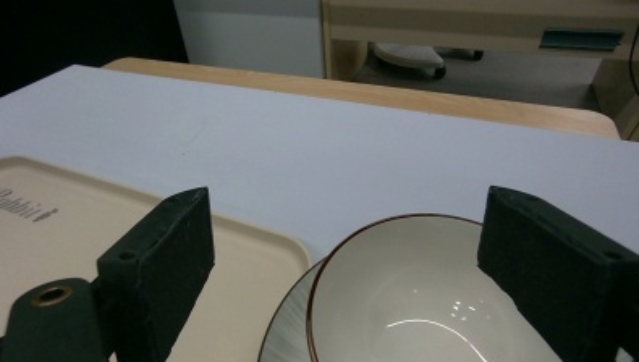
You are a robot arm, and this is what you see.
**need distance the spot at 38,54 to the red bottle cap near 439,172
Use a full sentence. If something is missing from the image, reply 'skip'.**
skip

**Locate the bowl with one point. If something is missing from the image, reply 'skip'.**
410,312

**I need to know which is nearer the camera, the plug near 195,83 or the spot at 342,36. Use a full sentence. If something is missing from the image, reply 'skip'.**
skip

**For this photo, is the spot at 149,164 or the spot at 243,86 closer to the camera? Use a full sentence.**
In this photo, of the spot at 149,164 and the spot at 243,86, the one closer to the camera is the spot at 149,164.

